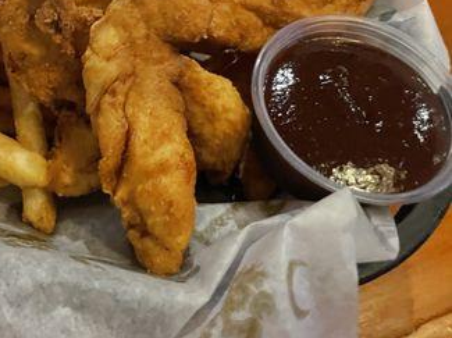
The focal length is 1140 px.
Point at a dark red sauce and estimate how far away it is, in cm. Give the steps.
Position in the image: (358, 114)
Endpoints: (271, 67), (442, 163)
Size in the image = sqrt((442 - 271)^2 + (163 - 67)^2) = 196 px
True size: about 6.0 cm
Distance = focal length * true size / size in the image = 1140 * 6.0 / 196 = 34.9 cm
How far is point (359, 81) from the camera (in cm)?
35.8
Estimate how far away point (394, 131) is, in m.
0.347
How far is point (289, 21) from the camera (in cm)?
37.0
